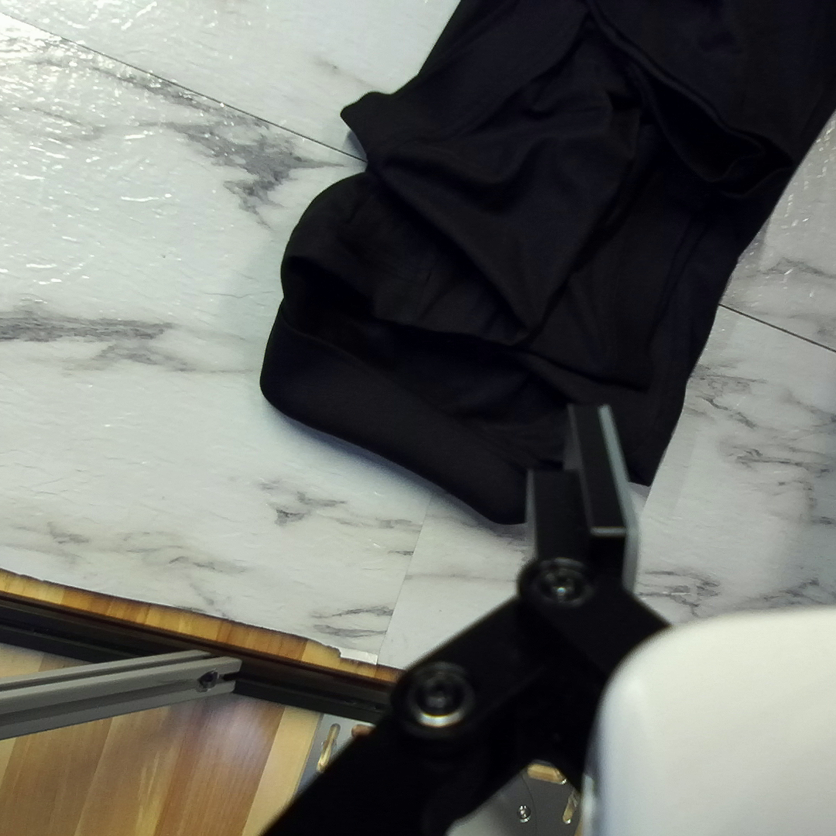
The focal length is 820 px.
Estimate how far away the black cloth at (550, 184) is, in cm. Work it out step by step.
Real span: about 23.4 cm
Opposite edges: (372, 92), (727, 277)
Apparent span = sqrt((727 - 372)^2 + (277 - 92)^2) = 400 px
Depth = focal length * real span / apparent span = 820 * 23.4 / 400 = 48.0 cm
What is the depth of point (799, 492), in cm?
55.2
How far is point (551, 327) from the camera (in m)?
0.462
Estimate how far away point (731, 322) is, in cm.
52.4
